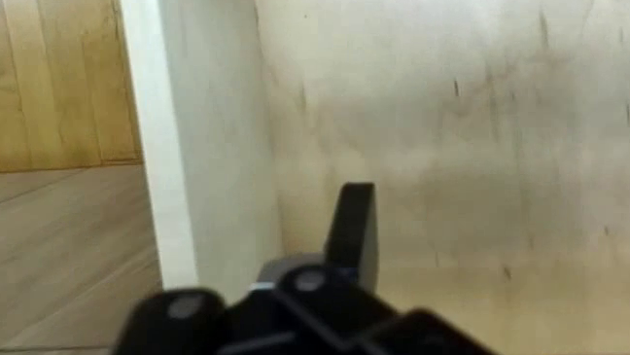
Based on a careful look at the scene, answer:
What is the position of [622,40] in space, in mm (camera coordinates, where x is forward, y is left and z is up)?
(290, -133, 59)

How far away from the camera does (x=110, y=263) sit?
0.598 metres

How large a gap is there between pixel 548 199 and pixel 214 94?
15.2 cm

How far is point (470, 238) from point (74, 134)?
935mm

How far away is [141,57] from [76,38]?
3.049 ft

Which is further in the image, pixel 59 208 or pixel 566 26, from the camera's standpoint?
pixel 59 208

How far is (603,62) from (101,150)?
95.6cm

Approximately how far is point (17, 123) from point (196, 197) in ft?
3.269

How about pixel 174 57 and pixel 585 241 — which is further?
pixel 585 241

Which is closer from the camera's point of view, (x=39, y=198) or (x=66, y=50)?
(x=39, y=198)

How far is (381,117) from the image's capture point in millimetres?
328

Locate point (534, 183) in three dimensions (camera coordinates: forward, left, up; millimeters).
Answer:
(312, -99, -3)

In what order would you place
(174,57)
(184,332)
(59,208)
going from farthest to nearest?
1. (59,208)
2. (174,57)
3. (184,332)

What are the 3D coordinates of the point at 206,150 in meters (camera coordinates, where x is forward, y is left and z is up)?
(0.279, 0.040, 0.011)

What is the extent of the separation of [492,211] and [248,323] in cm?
22.2

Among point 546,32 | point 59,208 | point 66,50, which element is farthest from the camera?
point 66,50

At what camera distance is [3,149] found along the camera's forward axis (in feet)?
3.903

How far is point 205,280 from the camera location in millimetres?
271

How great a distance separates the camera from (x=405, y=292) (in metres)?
0.338

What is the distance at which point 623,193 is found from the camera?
30.0cm

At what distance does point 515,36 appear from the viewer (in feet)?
0.997

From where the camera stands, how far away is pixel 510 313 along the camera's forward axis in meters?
0.325

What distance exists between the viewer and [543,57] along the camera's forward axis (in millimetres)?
302
